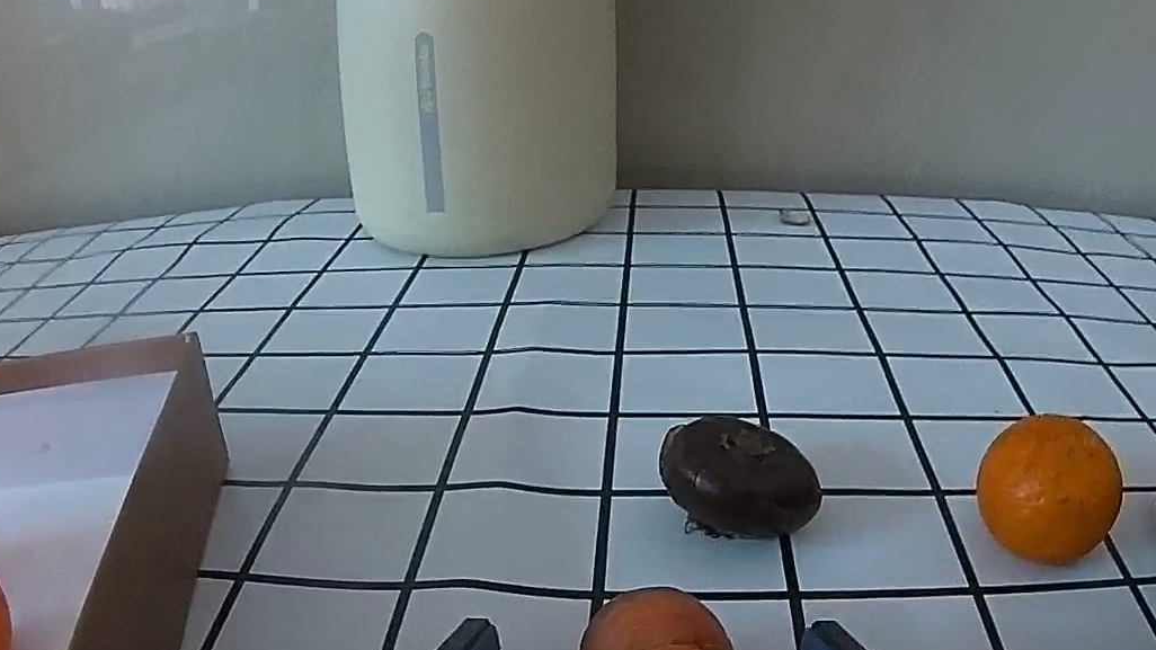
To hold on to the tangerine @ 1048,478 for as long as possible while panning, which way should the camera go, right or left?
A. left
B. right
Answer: B.
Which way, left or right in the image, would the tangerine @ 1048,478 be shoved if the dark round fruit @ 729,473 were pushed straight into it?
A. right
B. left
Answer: A.
